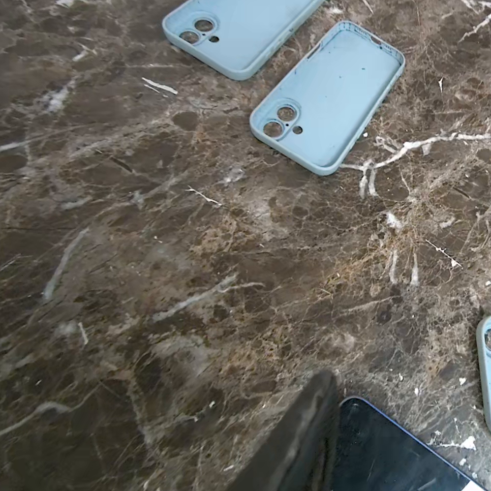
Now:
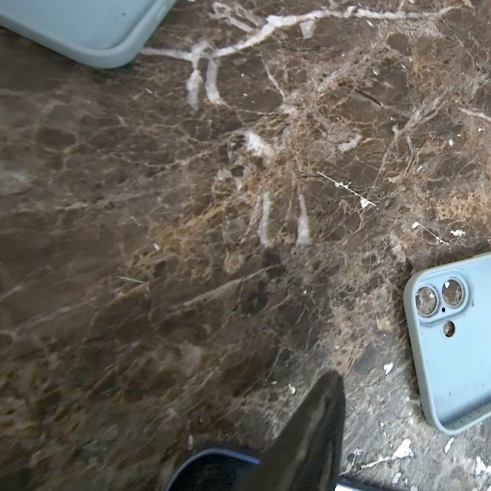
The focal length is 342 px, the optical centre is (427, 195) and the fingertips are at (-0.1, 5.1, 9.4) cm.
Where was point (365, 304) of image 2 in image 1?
[450, 332]
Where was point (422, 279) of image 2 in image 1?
[489, 322]
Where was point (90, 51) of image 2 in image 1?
[319, 167]
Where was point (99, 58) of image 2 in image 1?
[322, 171]
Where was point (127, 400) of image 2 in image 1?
[318, 358]
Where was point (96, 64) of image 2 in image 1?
[320, 173]
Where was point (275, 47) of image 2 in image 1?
[407, 161]
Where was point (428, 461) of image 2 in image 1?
[486, 458]
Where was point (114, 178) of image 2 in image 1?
[322, 234]
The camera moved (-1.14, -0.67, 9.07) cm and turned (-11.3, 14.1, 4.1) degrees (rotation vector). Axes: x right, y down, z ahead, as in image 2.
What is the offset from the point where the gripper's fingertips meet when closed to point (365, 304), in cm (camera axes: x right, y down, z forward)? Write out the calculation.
Same point in image 1: (450, 332)
Lens distortion: small, but non-square pixels can throw off triangulation
Depth by eye ≈ 17.0 cm
Right of the camera ≈ -3.1 cm
Down from the camera ≈ 5.0 cm
Offset = (right, down, depth) - fingertips = (-3.1, 5.0, 17.0) - (-0.1, 5.1, 9.4) = (-3.0, -0.1, 7.6) cm
If I closed now, would that point be between the fingertips? no
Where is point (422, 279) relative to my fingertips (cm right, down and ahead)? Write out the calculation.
Same point in image 1: (489, 322)
Lens distortion: small, but non-square pixels can throw off triangulation
Depth by eye ≈ 18.5 cm
Right of the camera ≈ -0.3 cm
Down from the camera ≈ 4.2 cm
Offset = (right, down, depth) - fingertips = (-0.3, 4.2, 18.5) - (-0.1, 5.1, 9.4) = (-0.2, -0.9, 9.1) cm
If I closed now, would that point be between the fingertips? no
